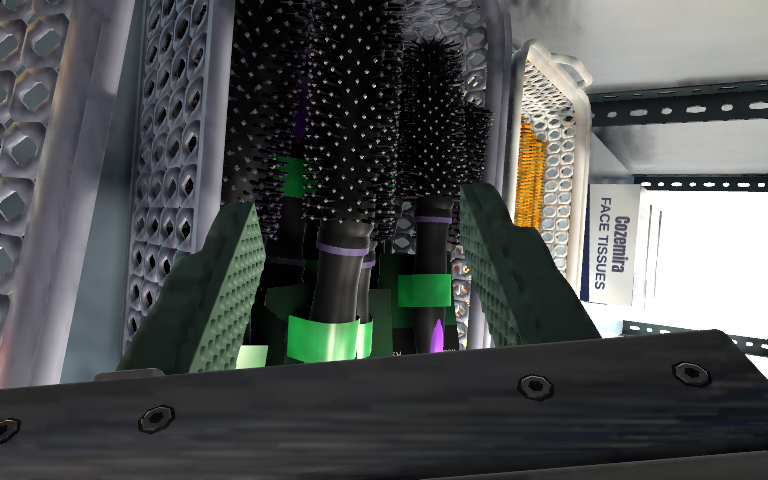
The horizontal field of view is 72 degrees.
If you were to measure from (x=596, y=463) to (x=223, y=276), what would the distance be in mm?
89

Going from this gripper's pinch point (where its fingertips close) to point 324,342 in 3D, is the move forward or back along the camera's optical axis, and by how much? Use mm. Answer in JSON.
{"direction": "forward", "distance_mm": 78}

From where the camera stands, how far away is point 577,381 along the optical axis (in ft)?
0.232

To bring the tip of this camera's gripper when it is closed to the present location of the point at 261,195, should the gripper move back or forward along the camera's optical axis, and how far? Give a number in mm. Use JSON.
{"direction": "forward", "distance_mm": 58}

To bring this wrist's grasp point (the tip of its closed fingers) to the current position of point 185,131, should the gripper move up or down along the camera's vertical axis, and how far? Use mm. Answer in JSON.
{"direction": "up", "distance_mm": 35}

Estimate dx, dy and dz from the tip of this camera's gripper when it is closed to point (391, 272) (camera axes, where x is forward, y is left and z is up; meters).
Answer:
(0.175, -0.012, -0.027)

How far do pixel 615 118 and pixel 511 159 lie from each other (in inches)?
19.47

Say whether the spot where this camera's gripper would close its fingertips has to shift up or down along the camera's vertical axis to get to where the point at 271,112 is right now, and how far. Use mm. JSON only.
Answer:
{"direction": "up", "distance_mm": 46}

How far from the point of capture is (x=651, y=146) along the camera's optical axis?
1.163 metres

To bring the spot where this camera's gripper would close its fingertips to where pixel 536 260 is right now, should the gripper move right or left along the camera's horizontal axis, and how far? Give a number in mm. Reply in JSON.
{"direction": "right", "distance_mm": 42}

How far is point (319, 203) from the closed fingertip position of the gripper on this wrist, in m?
0.084

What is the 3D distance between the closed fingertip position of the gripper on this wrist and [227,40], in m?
0.077

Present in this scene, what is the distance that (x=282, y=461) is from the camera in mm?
63

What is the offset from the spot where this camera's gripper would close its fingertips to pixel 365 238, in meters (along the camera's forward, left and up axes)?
(0.077, 0.001, -0.005)

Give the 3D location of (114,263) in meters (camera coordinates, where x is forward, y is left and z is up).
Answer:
(0.242, 0.123, -0.011)

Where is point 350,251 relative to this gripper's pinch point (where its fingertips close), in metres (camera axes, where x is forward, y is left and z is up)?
(0.072, 0.008, -0.011)

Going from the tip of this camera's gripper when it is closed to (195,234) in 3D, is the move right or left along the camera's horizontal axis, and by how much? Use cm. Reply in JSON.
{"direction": "left", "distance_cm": 6.0}

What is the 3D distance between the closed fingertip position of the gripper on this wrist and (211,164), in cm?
5.5

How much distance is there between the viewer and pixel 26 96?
20.8 cm

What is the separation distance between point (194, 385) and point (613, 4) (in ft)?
1.962
